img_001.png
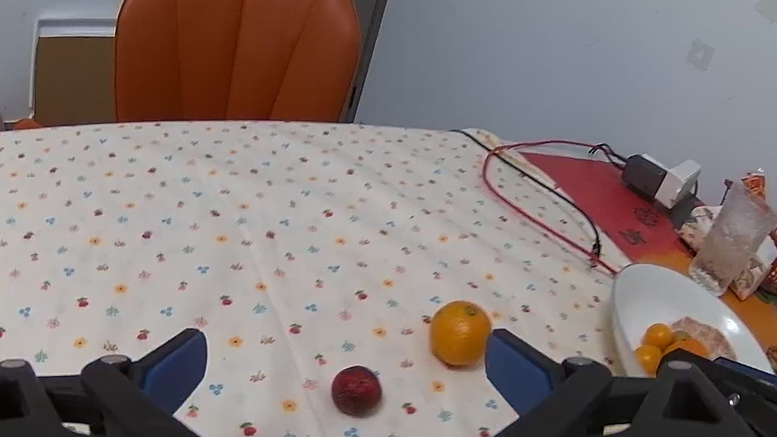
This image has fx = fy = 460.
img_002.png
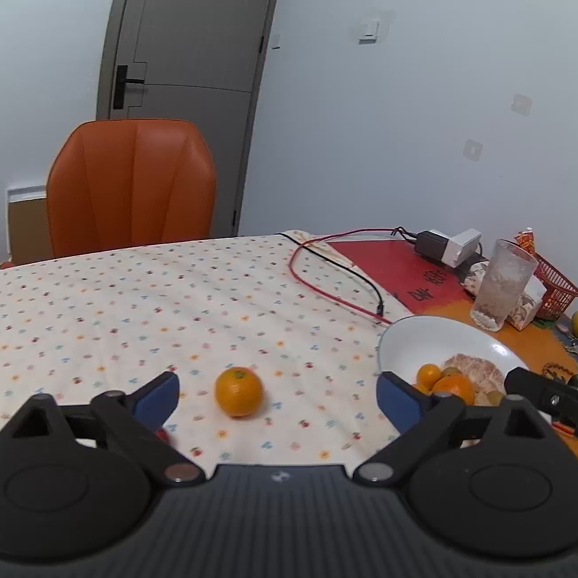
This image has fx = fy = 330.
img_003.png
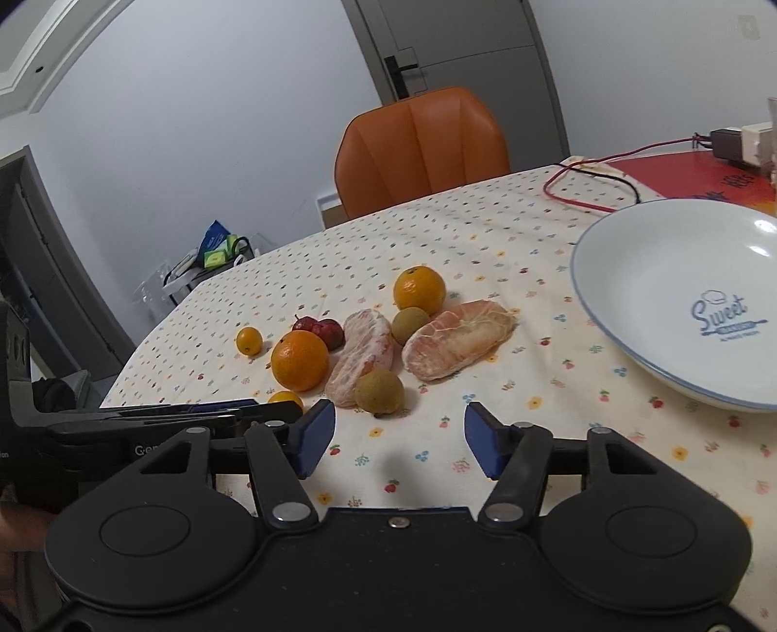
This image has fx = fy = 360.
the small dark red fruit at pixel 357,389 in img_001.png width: 27 mm.
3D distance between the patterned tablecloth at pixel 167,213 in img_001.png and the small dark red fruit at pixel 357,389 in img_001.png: 196 mm.
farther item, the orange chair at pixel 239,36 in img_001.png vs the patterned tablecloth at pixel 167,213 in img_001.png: The orange chair.
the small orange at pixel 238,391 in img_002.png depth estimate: 242 mm.
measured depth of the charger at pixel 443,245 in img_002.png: 583 mm.
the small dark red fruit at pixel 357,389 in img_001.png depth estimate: 226 mm.
